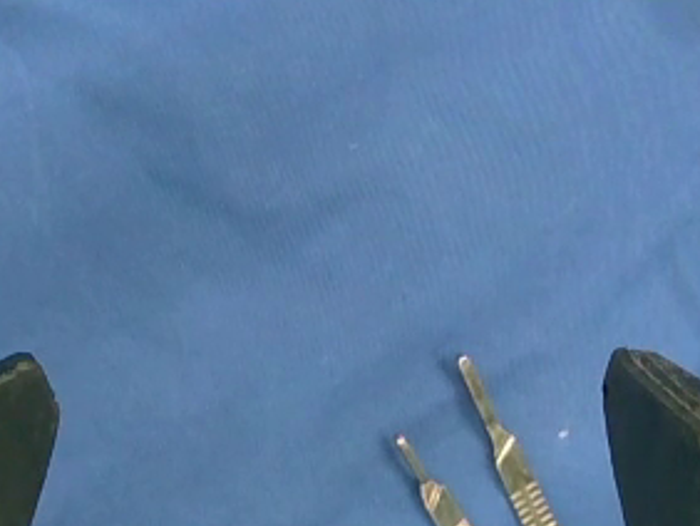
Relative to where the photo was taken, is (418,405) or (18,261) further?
(418,405)

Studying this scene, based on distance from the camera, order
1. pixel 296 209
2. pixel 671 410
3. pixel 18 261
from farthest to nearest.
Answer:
pixel 296 209 > pixel 18 261 > pixel 671 410

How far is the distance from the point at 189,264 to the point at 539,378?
108 millimetres

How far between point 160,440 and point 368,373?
0.193 feet

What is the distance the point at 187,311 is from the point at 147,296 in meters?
0.01

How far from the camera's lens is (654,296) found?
0.30 meters

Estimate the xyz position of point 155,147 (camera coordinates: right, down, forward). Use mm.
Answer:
(-49, -29, 249)

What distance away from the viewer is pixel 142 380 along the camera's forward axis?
25.2 centimetres

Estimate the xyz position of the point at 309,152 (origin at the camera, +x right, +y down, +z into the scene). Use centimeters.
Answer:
(-1.1, -3.0, 26.1)

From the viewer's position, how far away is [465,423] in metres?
0.28

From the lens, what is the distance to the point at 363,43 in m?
0.26

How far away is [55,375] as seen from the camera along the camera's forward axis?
245 millimetres

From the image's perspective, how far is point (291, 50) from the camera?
25.8 centimetres

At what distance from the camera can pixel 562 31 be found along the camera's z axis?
28.3cm

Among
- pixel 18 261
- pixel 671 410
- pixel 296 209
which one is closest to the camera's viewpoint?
pixel 671 410

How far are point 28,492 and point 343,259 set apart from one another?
13.8 centimetres

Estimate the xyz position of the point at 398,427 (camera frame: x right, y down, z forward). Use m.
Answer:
(0.014, 0.046, 0.273)

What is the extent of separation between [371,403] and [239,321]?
0.144 feet

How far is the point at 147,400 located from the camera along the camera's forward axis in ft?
0.83

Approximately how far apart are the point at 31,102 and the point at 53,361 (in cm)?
6.4

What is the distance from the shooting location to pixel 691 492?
0.11 meters

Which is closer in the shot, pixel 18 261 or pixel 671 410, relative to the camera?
pixel 671 410

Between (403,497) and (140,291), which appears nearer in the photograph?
(140,291)
